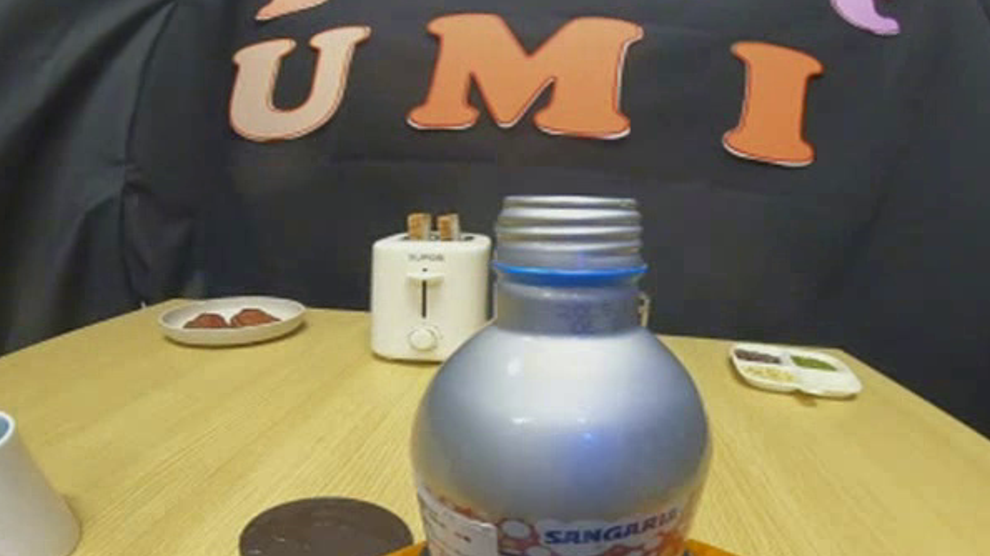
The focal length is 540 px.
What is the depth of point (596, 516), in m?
0.099
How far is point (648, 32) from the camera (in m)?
0.747
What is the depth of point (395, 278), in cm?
60.2
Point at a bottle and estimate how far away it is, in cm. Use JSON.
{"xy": [559, 456], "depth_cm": 9.7}
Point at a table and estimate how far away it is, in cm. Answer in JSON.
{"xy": [924, 490], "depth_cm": 35.4}
